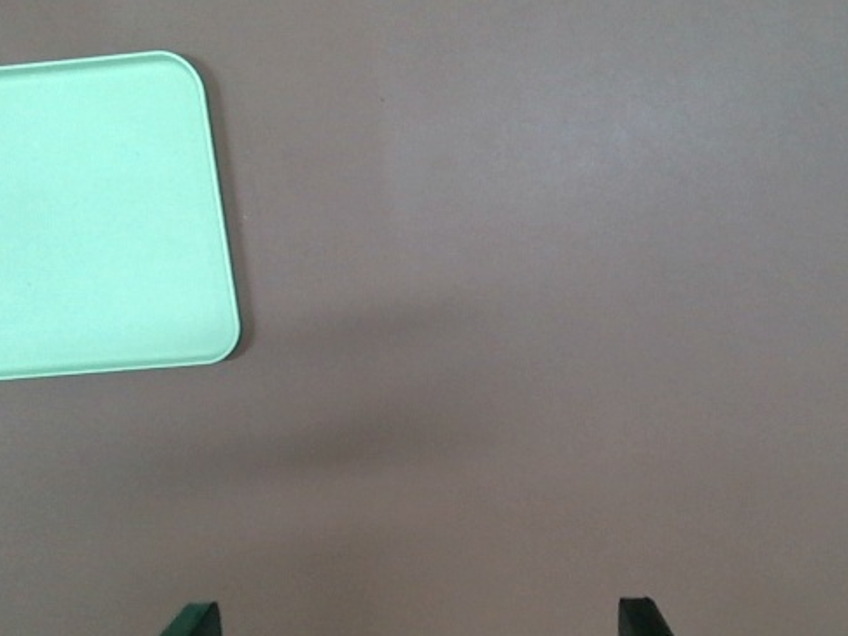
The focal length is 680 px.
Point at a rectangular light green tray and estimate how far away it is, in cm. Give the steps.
Position in the image: (65, 225)
Endpoints: (48, 64), (73, 371)
Apparent size = sqrt((73 - 48)^2 + (371 - 64)^2) = 308 px
Physical size ≈ 26.7 cm
Distance = focal length * physical size / apparent size = 680 * 26.7 / 308 = 58.9 cm
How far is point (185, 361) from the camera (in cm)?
61.6
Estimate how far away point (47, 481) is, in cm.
65.0
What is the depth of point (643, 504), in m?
0.632
